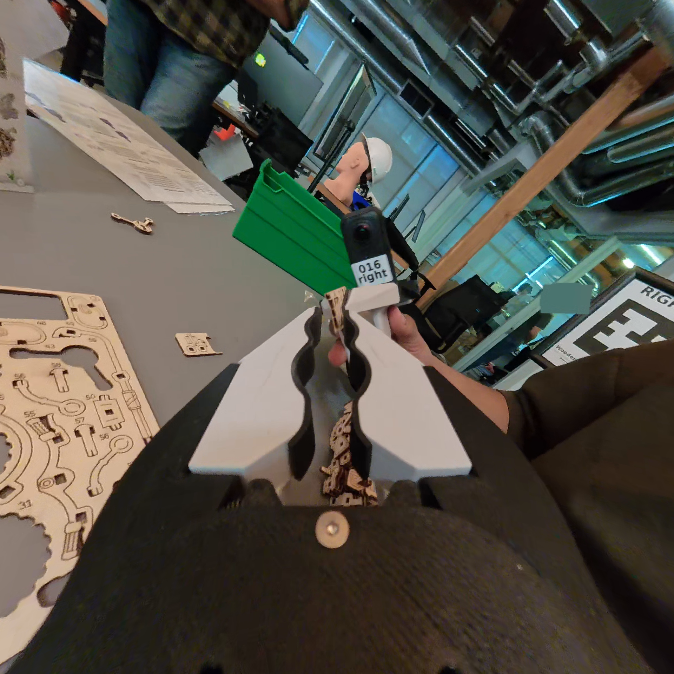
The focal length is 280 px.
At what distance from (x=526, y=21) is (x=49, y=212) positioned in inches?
178.16

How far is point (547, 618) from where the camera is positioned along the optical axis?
1.61 inches

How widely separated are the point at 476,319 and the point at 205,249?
2263 millimetres

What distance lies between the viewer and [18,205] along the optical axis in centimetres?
20.5

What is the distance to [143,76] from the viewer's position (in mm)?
997

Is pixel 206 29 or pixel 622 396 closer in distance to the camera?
pixel 622 396

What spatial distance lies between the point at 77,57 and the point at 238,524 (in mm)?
2656

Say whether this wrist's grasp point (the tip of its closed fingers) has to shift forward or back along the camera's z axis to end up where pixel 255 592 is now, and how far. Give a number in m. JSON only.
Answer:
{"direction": "back", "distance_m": 0.110}

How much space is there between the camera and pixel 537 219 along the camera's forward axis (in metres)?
4.63

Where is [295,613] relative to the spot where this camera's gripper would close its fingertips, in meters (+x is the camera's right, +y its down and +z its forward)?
(-0.006, 0.055, -0.112)

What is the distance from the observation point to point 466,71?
360.0cm

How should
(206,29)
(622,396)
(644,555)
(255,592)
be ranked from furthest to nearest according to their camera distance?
(206,29) > (622,396) > (644,555) > (255,592)

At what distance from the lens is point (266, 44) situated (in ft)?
14.53

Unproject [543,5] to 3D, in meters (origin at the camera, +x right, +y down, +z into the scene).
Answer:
(1.905, -3.065, 2.611)

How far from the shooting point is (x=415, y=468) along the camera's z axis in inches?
2.52

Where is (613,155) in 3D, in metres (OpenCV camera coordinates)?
(2.279, -1.498, 2.331)

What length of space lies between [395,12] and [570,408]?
5626mm

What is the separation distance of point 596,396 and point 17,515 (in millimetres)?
468

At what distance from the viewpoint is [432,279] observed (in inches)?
107.37

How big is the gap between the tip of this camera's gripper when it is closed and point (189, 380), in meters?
0.12

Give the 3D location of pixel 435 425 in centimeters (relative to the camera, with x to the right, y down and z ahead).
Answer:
(2.6, 2.3, 7.4)

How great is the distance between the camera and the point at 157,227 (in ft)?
1.00

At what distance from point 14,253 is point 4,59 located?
12.7 cm

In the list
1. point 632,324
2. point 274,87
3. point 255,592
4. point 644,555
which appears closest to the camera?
point 255,592

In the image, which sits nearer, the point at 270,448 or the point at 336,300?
the point at 270,448

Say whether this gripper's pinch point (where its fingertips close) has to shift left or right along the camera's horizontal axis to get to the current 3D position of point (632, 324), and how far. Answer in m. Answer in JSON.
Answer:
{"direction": "right", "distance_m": 0.683}

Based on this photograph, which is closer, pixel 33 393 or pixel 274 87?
pixel 33 393
